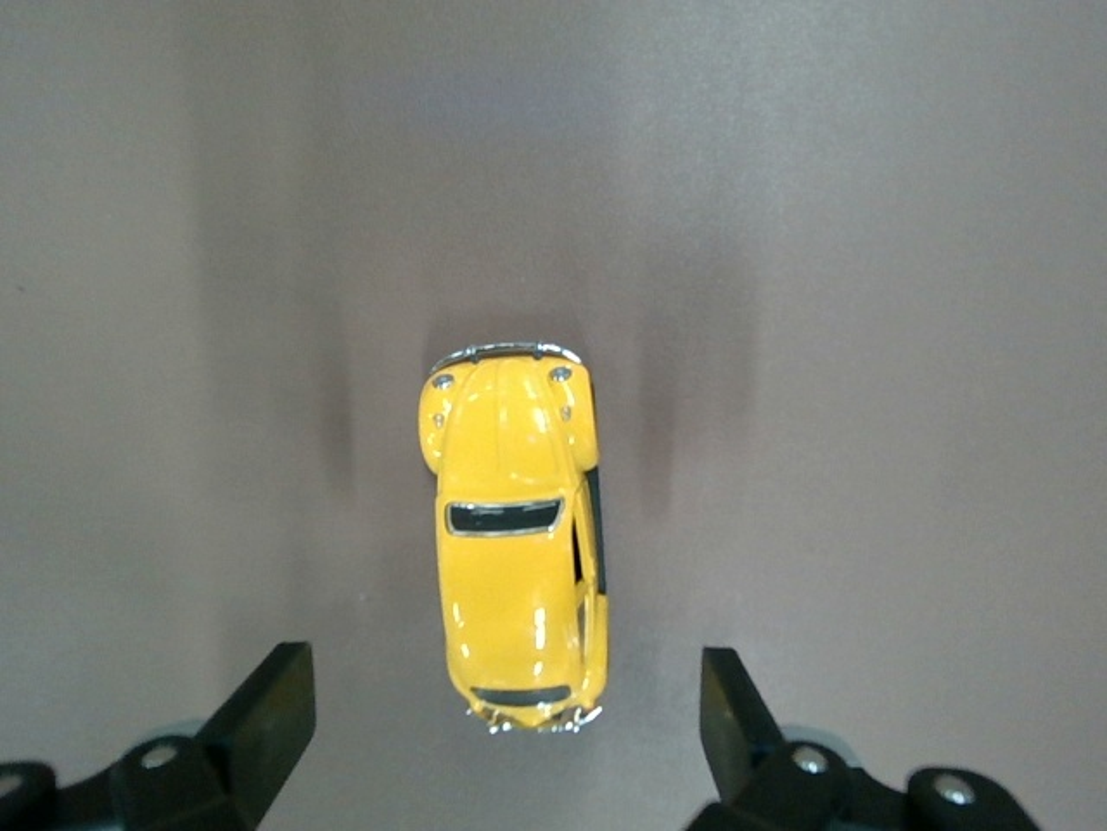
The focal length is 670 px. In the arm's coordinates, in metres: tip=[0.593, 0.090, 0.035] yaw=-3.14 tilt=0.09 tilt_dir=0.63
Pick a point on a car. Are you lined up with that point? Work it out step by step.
Car: at (516, 558)
Going straight down, the gripper lands at: (514, 659)
Offset right in the image ≈ 0.001 m
Offset up in the image ≈ 0.026 m
Image right, in the arm's axes = (cos(yaw), sin(yaw)) = (cos(-3.14), sin(-3.14)) = (-1.000, -0.002)
Image up, in the arm's axes = (-sin(yaw), cos(yaw)) = (0.002, -1.000)
Move = offset right × image right + offset up × image up = 0.001 × (-1.000, -0.002) + 0.026 × (0.002, -1.000) = (-0.001, -0.026) m
Target = tip + move = (0.593, 0.090) + (-0.001, -0.026) = (0.592, 0.064) m
Distance to move = √((-0.001)² + (-0.026)²) = 0.026 m
Lined up (within 0.02 m)? 0.026 ≥ 0.02, so no
